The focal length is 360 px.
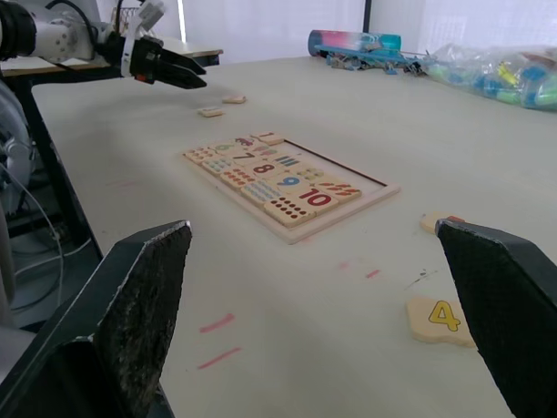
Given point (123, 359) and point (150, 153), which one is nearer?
point (123, 359)

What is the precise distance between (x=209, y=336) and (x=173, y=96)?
19.88 inches

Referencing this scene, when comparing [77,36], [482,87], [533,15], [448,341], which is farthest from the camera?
[533,15]

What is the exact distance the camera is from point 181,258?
93mm

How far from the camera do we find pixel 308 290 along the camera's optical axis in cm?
21.4

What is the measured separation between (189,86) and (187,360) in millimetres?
468

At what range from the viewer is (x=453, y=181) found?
1.084 ft

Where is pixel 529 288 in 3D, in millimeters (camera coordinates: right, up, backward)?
(47, -15, -65)

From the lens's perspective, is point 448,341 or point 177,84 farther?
point 177,84

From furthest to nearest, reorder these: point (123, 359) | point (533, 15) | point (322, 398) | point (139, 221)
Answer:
1. point (533, 15)
2. point (139, 221)
3. point (322, 398)
4. point (123, 359)

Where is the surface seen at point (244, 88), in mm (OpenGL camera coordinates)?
(-62, 217, -644)

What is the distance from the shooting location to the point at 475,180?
0.331 metres

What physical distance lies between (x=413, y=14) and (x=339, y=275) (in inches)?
36.90

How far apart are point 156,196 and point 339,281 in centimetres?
18.3

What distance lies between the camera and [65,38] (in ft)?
1.517

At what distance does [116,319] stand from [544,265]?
0.079 meters

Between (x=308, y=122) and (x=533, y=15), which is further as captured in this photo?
(x=533, y=15)

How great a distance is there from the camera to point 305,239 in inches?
10.19

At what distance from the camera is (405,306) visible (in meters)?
0.202

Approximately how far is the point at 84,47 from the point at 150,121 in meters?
0.142

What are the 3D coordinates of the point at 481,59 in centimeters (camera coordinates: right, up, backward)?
(35.4, 26.1, -61.2)

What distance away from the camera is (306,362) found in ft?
0.564

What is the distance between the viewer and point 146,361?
7.0 cm
